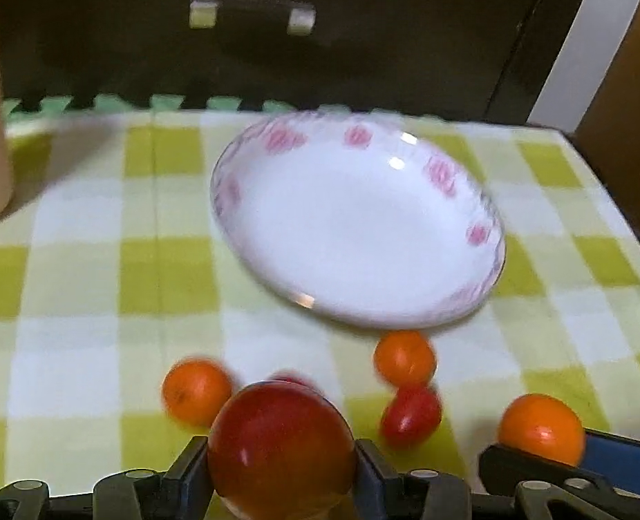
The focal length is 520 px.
> Does the surface at column 564, row 436 appear deeper in the image than the surface at column 583, row 90?
A) Yes
B) No
B) No
> Does the surface at column 76, row 422 appear deeper in the image than the surface at column 457, row 236?
A) Yes
B) No
B) No
> Does the surface at column 560, row 463 appear deeper in the image than the surface at column 213, row 134?
A) Yes
B) No
B) No
